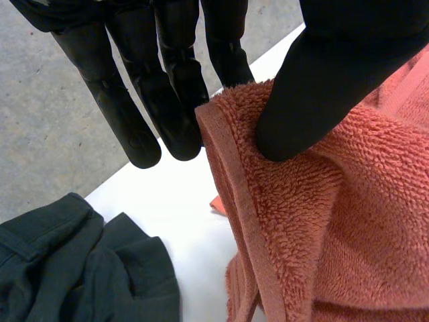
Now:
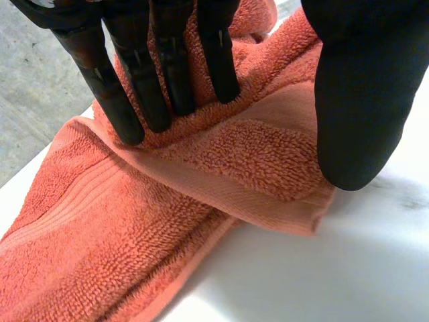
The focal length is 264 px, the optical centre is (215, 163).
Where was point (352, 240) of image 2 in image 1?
out of view
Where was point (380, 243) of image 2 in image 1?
out of view
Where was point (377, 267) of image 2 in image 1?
out of view
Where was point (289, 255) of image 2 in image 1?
out of view
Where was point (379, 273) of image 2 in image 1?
out of view
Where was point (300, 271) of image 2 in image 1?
out of view
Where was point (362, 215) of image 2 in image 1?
out of view
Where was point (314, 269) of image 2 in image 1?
out of view
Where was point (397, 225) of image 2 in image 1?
out of view
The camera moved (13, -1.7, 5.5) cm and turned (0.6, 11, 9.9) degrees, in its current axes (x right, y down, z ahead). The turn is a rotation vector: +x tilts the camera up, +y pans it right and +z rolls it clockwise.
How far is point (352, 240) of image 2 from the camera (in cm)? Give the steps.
In image 1: out of view, so can't triangulate
Depth: about 15.2 cm
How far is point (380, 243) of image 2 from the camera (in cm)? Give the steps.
In image 1: out of view, so can't triangulate
Depth: about 14.6 cm
